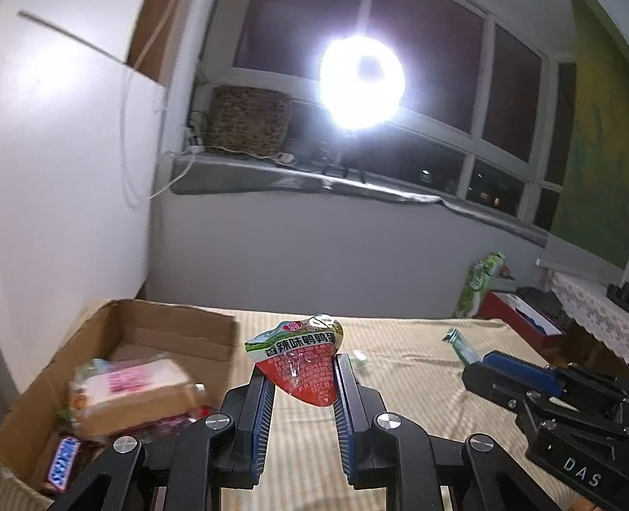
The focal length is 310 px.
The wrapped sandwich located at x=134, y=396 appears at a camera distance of 188 millimeters.
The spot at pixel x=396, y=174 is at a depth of 1632 millimeters.
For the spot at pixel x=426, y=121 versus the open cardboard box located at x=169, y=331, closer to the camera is the open cardboard box located at x=169, y=331.
